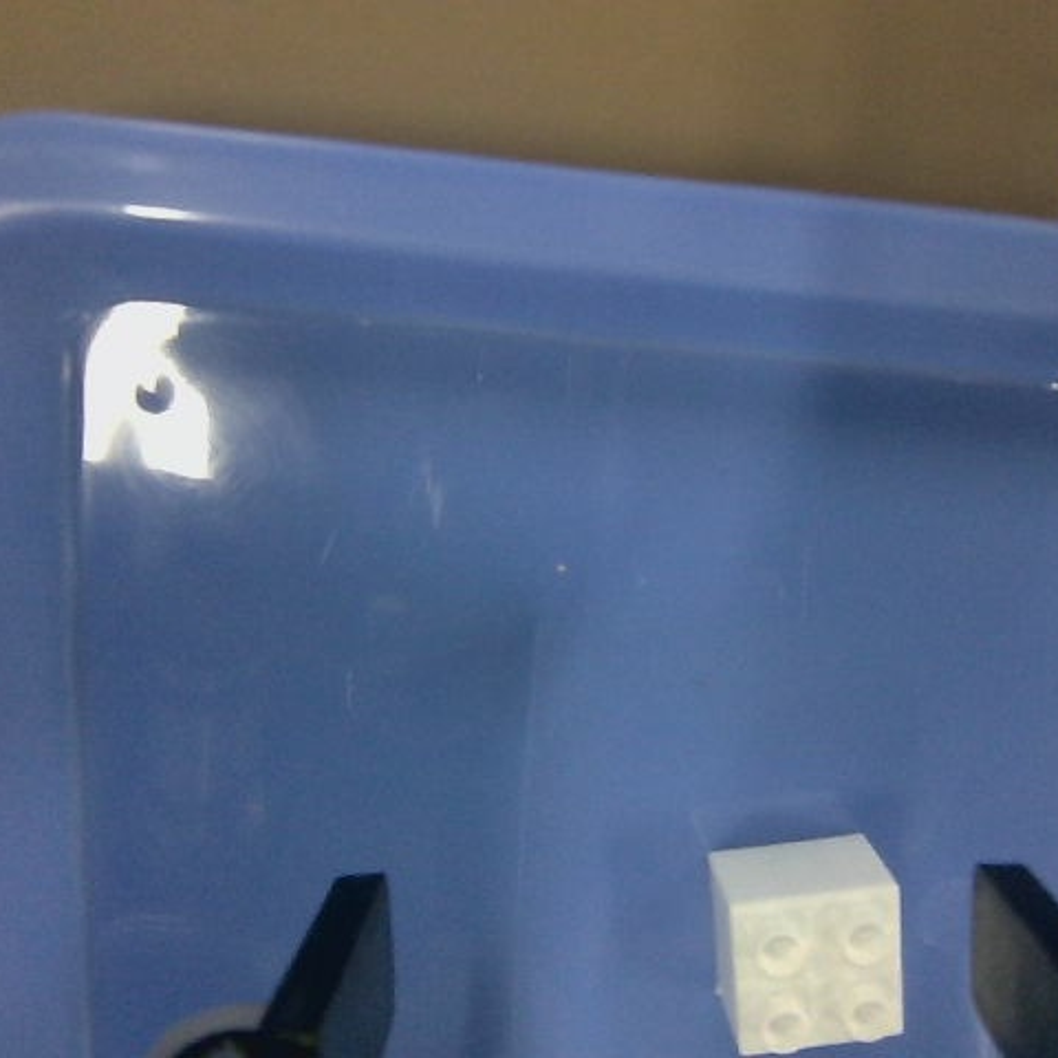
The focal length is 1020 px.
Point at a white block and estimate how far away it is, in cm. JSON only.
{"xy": [805, 909], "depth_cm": 18.4}
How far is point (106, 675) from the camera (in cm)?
18.5
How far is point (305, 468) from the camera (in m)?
0.180
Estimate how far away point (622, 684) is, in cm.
19.4
